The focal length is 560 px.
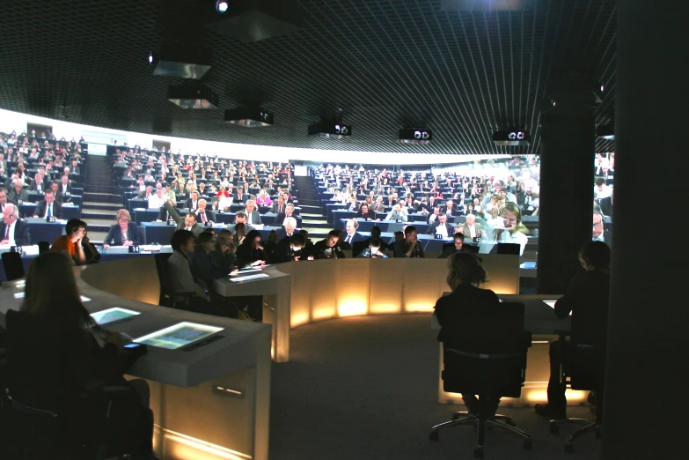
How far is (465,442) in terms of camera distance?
3.81 metres

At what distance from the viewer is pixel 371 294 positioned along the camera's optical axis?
868 centimetres

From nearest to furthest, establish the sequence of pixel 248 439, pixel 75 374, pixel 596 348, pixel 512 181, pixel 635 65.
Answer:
pixel 635 65 < pixel 75 374 < pixel 248 439 < pixel 596 348 < pixel 512 181

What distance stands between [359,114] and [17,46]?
17.7 ft

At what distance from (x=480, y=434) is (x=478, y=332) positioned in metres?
0.70

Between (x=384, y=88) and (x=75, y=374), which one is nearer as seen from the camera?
(x=75, y=374)

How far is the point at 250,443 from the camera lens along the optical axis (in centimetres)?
299

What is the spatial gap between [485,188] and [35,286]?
1373 cm

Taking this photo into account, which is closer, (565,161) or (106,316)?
(106,316)

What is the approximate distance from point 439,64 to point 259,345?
498cm

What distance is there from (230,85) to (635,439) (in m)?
7.24

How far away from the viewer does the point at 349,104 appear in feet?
30.4

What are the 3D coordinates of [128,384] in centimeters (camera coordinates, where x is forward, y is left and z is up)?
(271, 104, -74)

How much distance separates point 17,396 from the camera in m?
2.39

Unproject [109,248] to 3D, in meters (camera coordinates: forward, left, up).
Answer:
(11.98, 4.99, -0.40)

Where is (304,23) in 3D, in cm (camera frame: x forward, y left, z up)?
(545, 38, 200)

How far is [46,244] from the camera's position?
26.2 ft

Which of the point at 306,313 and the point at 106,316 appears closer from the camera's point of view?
the point at 106,316

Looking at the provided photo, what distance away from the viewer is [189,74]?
19.9 ft

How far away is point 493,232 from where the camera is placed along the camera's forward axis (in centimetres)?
1471

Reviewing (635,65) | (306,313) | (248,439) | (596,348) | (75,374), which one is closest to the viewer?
(635,65)

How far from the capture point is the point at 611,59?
21.7 ft

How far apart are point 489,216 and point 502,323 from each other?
11861mm
